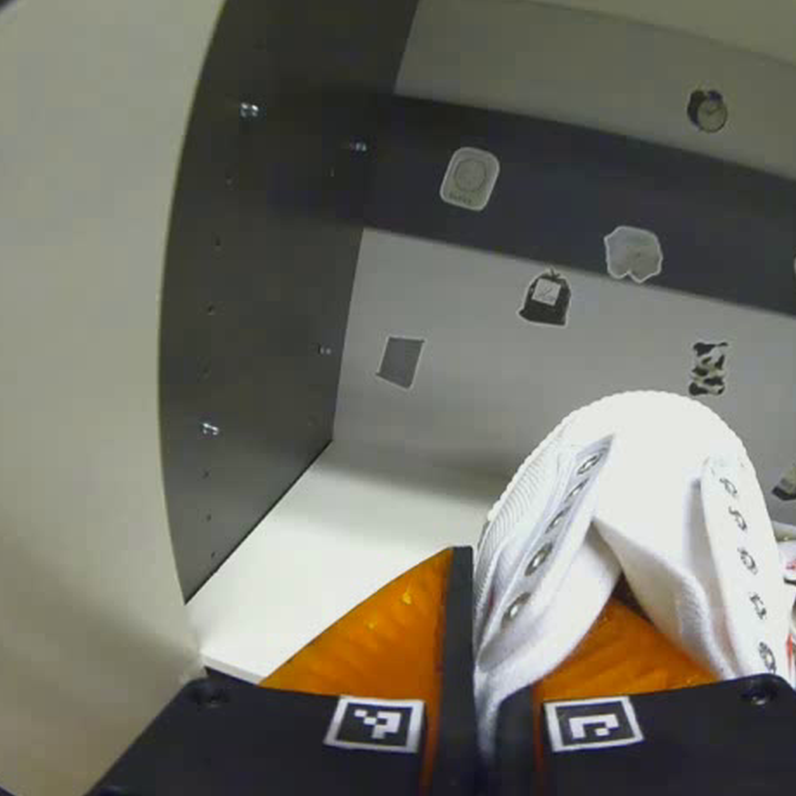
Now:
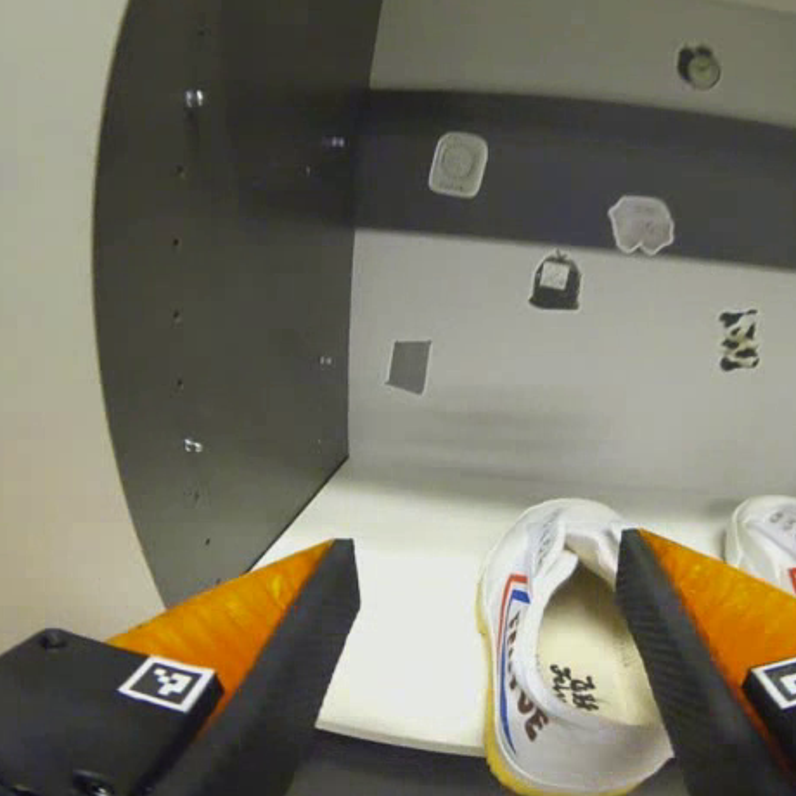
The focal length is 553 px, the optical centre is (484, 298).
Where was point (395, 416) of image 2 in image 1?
[381, 405]
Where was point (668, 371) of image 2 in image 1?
[639, 389]
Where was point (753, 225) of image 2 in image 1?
[736, 265]
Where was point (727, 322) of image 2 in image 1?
[700, 351]
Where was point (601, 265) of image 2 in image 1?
[590, 287]
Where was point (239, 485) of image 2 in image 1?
[239, 464]
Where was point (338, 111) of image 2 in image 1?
[362, 114]
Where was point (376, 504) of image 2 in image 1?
[354, 487]
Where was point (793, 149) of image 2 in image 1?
[784, 198]
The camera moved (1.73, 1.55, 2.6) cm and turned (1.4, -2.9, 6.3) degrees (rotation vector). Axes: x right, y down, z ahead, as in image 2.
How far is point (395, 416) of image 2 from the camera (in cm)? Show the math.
Same point in image 1: (381, 405)
Lens distortion: too large to triangulate
Depth ≈ 41.9 cm
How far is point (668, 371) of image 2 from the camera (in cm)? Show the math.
Same point in image 1: (639, 389)
Lens distortion: too large to triangulate
Depth ≈ 38.6 cm
